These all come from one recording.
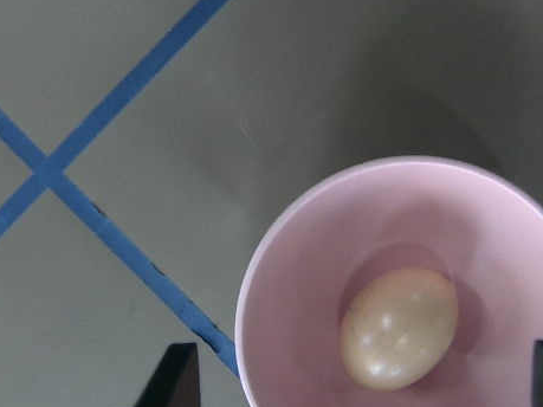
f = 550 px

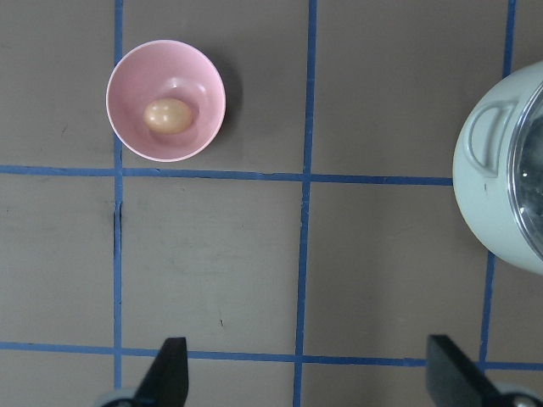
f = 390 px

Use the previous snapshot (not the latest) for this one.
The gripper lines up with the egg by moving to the right.
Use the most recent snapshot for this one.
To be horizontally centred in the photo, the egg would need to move right.
